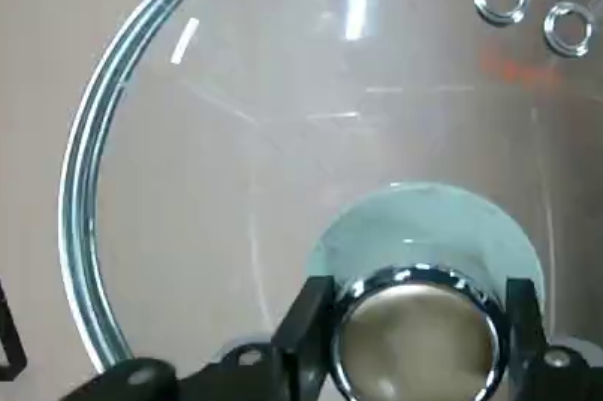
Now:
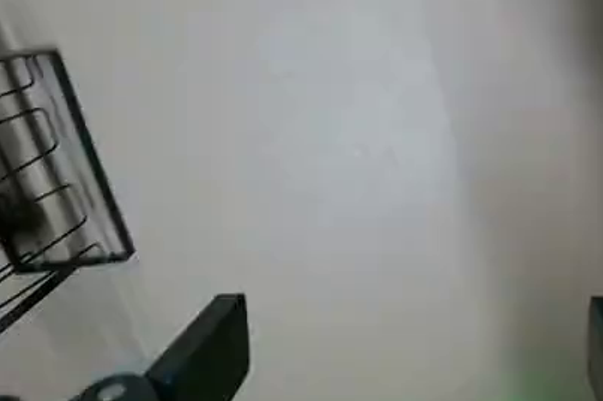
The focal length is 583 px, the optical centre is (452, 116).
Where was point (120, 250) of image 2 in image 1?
[5, 362]
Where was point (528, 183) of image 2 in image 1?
hidden
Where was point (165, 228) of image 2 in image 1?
[72, 341]
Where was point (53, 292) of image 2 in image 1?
out of view
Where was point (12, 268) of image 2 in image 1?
out of view
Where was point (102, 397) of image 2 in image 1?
on the gripper
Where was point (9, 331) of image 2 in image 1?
out of view
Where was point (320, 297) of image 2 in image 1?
out of view
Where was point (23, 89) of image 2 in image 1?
out of view
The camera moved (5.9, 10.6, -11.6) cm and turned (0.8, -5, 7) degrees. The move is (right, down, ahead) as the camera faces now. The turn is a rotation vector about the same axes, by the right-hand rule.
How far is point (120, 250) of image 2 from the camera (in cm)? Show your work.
Match in image 1: (5, 362)
Lens distortion: too large to triangulate
Depth ≈ 61.4 cm
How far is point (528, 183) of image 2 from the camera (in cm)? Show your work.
Match in image 1: hidden, so can't triangulate
Depth ≈ 56.7 cm
